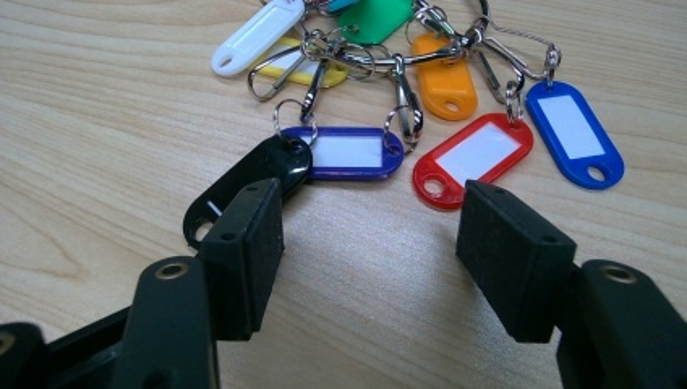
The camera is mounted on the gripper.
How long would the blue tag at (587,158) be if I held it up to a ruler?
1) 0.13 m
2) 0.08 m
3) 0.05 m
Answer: 3
